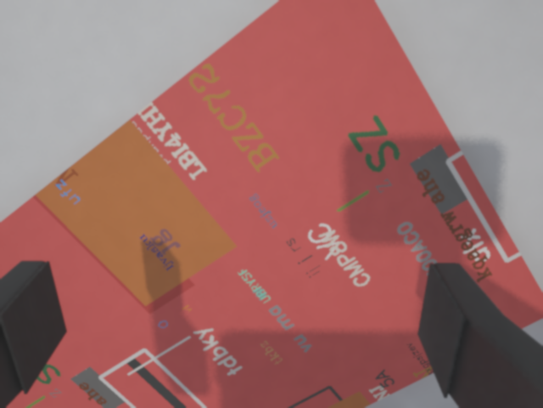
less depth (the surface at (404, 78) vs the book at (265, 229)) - The surface at (404, 78)
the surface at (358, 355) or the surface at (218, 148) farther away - The surface at (358, 355)
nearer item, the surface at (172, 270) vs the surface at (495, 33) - The surface at (495, 33)
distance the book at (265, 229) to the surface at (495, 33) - 0.104 m
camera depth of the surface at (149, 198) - 0.161 m
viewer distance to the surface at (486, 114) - 0.158 m
